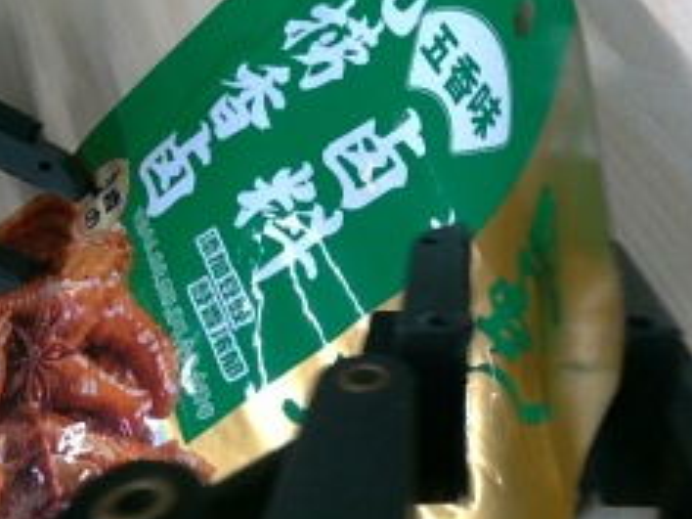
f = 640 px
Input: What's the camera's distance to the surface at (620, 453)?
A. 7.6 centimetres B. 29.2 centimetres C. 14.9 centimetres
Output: A
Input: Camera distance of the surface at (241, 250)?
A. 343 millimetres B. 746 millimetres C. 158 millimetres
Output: C
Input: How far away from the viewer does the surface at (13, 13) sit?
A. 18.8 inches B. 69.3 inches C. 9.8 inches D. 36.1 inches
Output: C
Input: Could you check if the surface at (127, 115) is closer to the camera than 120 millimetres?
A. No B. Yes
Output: A
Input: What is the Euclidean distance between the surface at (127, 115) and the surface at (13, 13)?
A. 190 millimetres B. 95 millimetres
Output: B
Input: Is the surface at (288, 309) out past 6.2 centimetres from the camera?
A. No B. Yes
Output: B
